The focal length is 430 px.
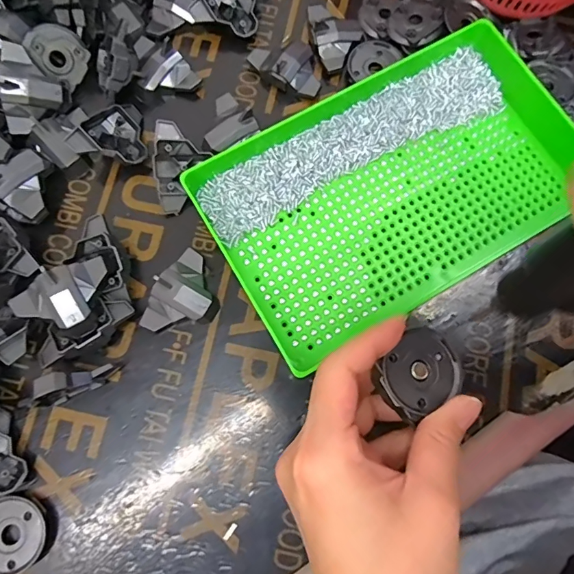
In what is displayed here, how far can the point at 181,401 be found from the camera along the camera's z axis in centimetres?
28.1

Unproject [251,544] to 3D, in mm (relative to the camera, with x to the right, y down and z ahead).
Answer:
(-22, 156, 263)

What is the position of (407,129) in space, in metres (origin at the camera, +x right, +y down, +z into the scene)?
(0.086, -0.112, 0.309)

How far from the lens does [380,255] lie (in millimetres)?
293

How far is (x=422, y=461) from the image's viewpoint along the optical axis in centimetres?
19.1

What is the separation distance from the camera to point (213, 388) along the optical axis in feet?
0.931

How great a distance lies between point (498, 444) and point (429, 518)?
128 mm

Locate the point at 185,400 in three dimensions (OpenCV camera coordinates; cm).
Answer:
(-6.6, 7.3, 28.1)

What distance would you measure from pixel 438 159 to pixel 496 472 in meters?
0.211

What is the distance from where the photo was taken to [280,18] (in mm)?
351

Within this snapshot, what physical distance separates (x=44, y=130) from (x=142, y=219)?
0.091 m

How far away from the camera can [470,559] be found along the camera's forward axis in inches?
11.54

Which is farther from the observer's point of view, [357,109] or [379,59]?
[379,59]

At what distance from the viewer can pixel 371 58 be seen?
1.103 ft

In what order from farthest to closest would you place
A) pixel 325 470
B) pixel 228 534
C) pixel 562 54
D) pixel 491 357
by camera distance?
pixel 562 54 → pixel 491 357 → pixel 228 534 → pixel 325 470

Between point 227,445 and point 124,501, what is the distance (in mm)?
71

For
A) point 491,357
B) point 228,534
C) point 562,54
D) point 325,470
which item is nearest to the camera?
point 325,470

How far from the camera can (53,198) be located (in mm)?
308

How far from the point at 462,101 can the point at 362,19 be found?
4.33 inches

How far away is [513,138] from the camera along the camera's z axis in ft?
1.033

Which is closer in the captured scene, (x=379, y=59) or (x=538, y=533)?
(x=538, y=533)

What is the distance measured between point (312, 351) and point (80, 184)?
205mm
